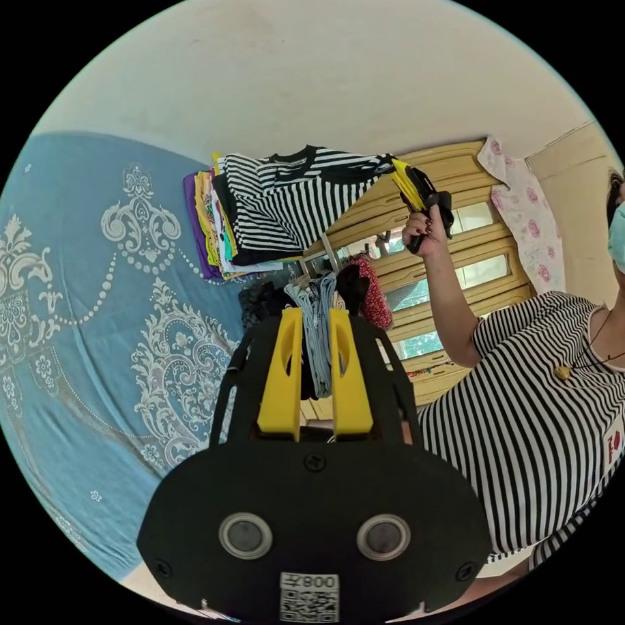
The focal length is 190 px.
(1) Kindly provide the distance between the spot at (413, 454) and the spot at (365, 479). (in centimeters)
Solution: They're about 1.8 centimeters apart.
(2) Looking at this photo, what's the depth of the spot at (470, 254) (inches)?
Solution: About 29.4 inches.
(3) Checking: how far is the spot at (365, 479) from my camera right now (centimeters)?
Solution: The depth is 4.0 centimeters.
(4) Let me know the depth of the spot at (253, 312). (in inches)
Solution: It's roughly 18.4 inches from the lens.
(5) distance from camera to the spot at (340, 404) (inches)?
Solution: 2.7 inches.
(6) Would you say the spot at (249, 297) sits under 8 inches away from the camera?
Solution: no
